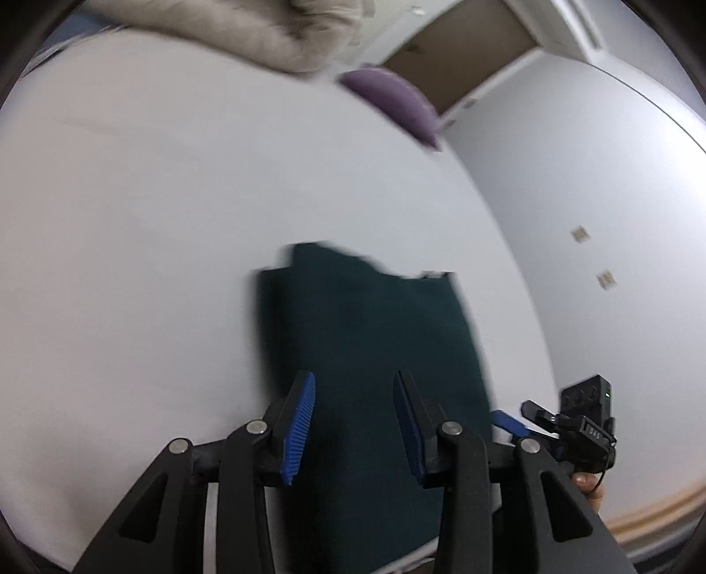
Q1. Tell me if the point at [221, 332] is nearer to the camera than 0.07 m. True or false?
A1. false

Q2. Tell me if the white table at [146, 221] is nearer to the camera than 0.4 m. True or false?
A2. true

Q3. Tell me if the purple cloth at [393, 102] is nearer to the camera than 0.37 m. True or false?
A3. false

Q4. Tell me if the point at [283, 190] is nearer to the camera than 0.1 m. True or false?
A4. false

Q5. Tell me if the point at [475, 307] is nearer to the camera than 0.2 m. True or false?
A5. false

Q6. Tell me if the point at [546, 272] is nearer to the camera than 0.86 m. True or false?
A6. false

